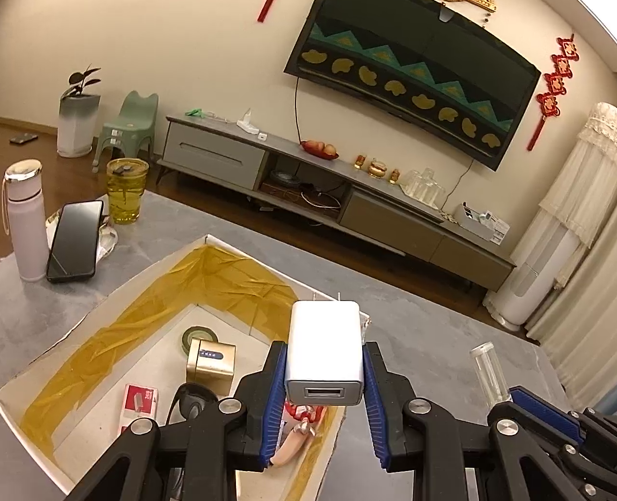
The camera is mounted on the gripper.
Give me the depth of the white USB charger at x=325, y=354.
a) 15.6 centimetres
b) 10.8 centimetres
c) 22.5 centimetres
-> b
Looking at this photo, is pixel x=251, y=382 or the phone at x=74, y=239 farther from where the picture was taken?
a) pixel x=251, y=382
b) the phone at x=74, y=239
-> b
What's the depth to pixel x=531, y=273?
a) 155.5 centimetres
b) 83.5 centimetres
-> a
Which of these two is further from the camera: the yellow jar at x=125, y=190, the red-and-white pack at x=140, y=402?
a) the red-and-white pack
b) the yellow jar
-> b
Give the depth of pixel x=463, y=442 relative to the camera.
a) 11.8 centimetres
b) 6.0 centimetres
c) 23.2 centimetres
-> b
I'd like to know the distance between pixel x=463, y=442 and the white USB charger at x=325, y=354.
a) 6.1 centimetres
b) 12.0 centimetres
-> a
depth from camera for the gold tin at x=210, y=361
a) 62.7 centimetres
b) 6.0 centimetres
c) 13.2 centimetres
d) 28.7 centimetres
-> d
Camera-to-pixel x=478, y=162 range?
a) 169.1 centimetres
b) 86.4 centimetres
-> a
